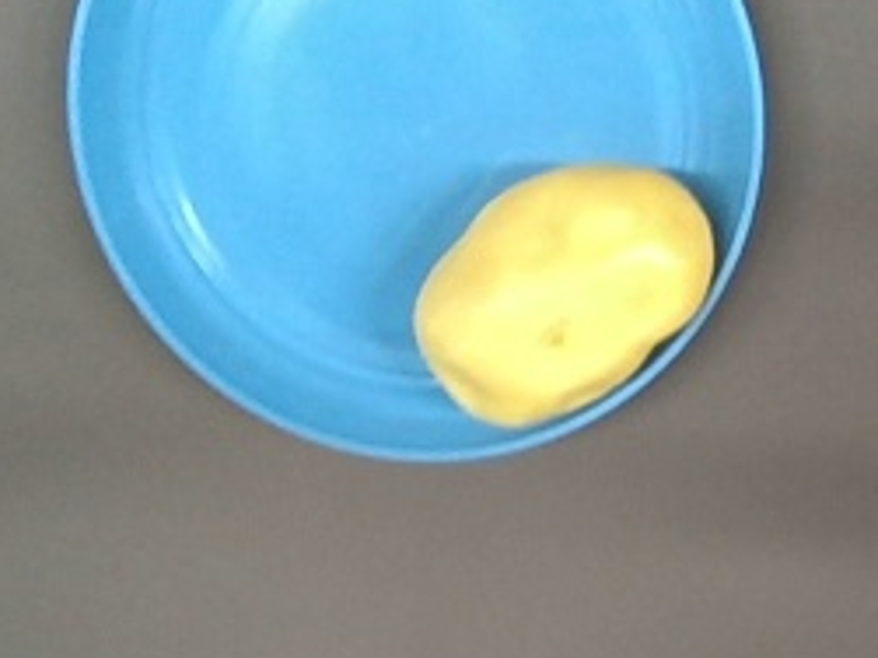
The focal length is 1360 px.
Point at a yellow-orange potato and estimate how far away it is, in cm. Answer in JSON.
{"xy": [564, 292], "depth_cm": 38.0}
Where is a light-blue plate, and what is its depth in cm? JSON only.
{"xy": [323, 71], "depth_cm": 40.1}
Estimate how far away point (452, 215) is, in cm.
41.8
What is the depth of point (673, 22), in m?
0.394
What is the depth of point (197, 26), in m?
0.391
